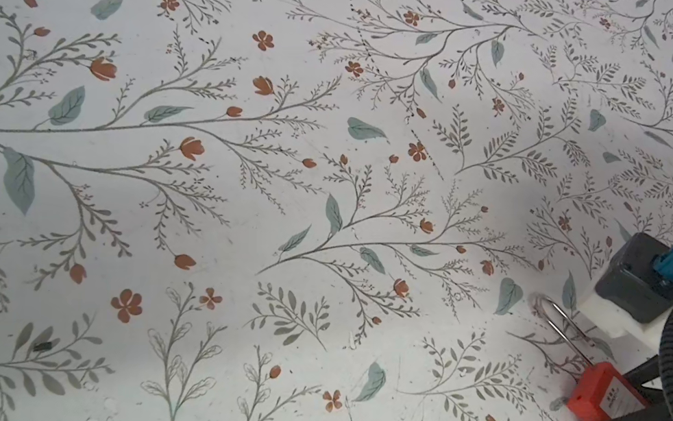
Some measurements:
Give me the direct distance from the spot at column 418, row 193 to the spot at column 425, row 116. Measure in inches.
2.8 inches.
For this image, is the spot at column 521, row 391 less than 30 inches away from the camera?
Yes.
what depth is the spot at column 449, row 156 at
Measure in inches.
15.1 inches.
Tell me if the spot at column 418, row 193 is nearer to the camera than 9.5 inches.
No.
